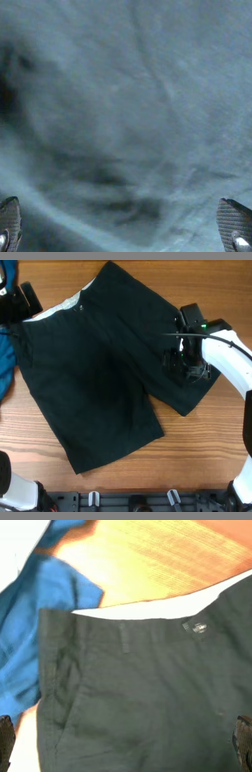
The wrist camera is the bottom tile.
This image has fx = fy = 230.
Compared with the jaws, the small button at (199,627) is off to the right.
Moving straight along its axis, the tool tip reaches the level of the small button at (199,627) after 0.274 metres.
